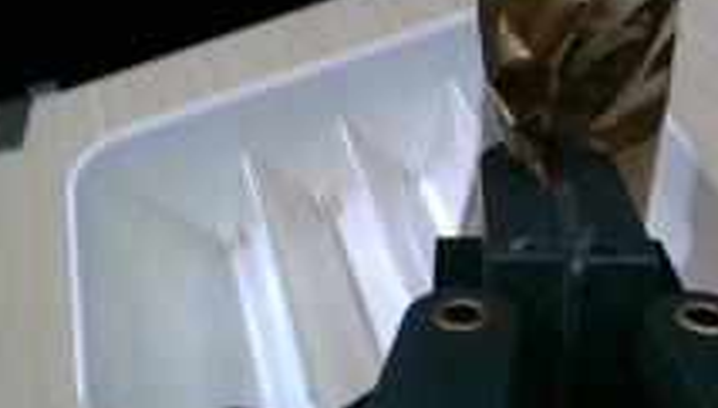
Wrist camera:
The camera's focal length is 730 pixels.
measured depth of the crumpled bag at (581, 25) ... 3.7 inches
measured depth of the tray at (160, 295) ... 14.1 inches
measured depth of the point at (392, 139) ... 14.6 inches
measured depth of the point at (214, 48) ... 19.5 inches
measured depth of the point at (557, 352) ... 3.2 inches
measured depth of the point at (32, 365) ... 15.2 inches
the point at (564, 187) or the point at (62, 119) nearer camera ... the point at (564, 187)
depth at the point at (352, 241) ... 14.9 inches
